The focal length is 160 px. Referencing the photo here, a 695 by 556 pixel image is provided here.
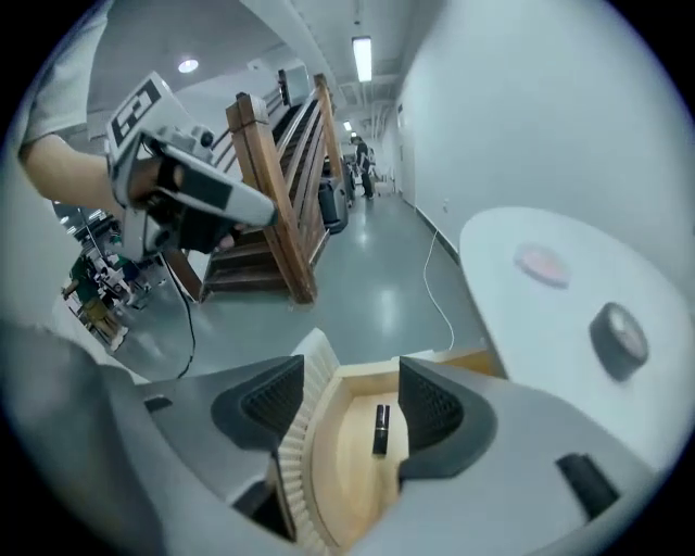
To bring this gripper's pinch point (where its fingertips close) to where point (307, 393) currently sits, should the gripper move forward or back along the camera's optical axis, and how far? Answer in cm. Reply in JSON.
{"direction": "forward", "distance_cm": 4.4}

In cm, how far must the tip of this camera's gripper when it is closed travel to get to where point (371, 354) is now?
85.2

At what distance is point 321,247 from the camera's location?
6.166 feet

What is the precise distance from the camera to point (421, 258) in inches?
59.40

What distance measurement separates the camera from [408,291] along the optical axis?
1199 mm

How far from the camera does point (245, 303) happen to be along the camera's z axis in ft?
4.446

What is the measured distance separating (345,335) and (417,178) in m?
2.541

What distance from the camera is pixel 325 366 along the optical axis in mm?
175

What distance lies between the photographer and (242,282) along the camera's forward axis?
4.574 feet

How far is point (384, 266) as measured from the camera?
1.502m

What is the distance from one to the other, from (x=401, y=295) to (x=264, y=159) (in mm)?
1197

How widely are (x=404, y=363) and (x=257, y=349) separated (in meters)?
1.193

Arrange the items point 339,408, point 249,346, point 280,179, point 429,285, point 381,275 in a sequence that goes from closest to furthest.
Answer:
point 339,408 < point 280,179 < point 249,346 < point 429,285 < point 381,275

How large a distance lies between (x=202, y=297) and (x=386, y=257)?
6.964ft

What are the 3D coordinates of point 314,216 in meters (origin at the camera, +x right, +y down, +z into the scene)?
(-0.412, -0.665, 1.698)

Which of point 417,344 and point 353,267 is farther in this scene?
point 353,267

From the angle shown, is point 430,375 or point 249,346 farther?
point 249,346

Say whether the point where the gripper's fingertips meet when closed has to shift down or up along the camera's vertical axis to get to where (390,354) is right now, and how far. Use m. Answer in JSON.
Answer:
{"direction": "down", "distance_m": 0.371}

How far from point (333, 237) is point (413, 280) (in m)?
1.316

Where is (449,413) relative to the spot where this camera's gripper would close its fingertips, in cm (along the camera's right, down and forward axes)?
(4.4, -0.1, -6.0)

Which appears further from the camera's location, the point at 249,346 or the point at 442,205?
the point at 442,205

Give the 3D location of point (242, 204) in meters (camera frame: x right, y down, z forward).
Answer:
(-0.081, -0.054, 0.103)

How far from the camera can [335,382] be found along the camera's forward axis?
0.189 m

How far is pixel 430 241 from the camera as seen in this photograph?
1.747 meters

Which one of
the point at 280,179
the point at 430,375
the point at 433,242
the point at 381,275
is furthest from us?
the point at 433,242

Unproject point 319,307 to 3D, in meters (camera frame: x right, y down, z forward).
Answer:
(-0.244, 0.227, 1.204)

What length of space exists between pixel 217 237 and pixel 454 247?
1.677 metres
